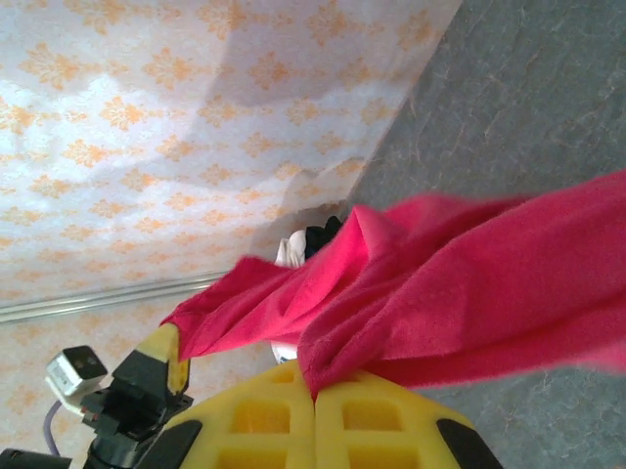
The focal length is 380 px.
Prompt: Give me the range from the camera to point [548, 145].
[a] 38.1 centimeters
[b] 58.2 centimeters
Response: a

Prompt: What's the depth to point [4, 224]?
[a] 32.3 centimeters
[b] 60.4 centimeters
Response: b

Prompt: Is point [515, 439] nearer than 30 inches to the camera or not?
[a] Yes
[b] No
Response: a

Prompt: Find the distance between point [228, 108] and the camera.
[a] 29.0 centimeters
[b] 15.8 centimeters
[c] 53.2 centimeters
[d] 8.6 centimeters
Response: c

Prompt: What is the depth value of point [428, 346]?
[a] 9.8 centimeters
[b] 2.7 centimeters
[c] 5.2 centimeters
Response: a

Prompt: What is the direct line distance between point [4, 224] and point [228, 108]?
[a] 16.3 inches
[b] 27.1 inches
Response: a

